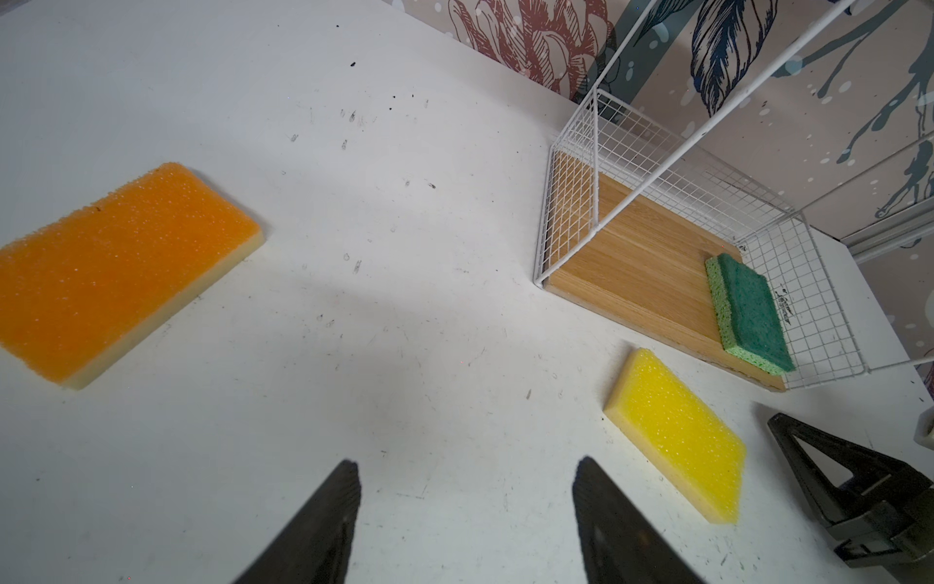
Operator: what's the in-plane offset to the orange sponge near (120, 273) from the tool tip's line
Give it in cm. No need to be exact.
Robot: 18 cm left / 1 cm up
Operator: Teleop check — nudging the hand 7 cm forward, would it still be short of the orange sponge near (120, 273)?
Robot: yes
